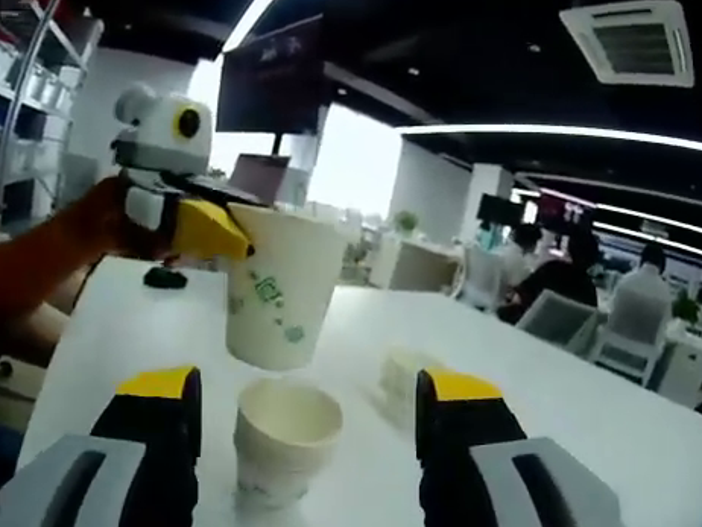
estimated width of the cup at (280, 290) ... 5.6 cm
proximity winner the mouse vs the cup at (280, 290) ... the cup
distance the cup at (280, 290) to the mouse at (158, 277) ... 54.7 cm
